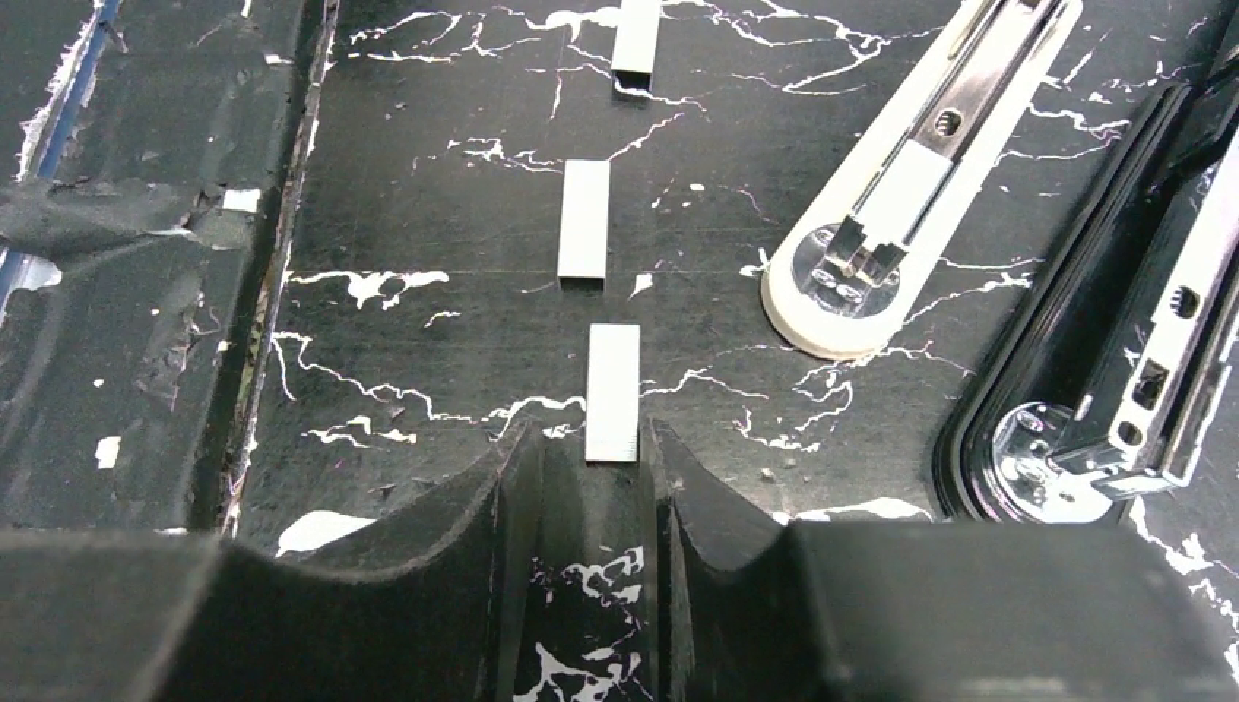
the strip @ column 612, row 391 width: 1.3 centimetres.
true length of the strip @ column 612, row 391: 3.4 centimetres.
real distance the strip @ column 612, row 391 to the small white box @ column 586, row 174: 6.2 centimetres.
